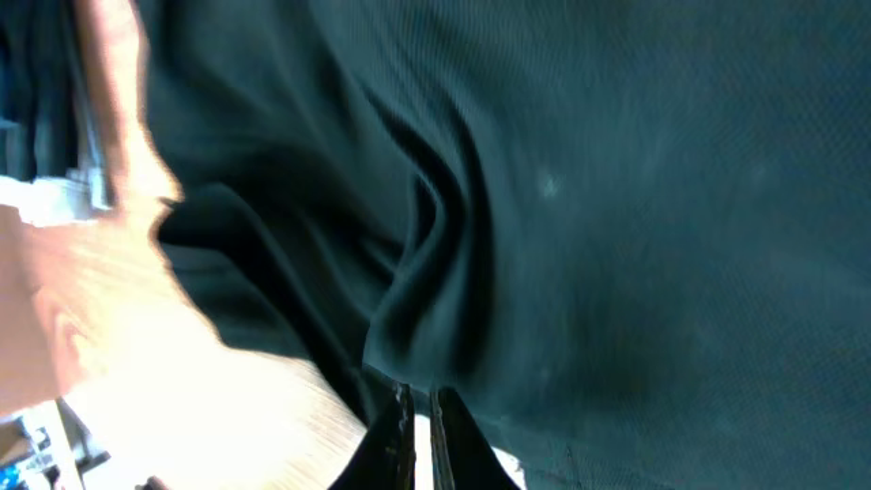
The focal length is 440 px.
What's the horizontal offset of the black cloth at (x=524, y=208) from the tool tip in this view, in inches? right by 0.9
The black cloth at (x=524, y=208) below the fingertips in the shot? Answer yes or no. No
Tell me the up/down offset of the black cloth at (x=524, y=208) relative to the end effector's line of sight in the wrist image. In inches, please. up by 1.2
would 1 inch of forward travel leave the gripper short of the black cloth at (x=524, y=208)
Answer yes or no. Yes
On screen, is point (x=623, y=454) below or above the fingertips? Below
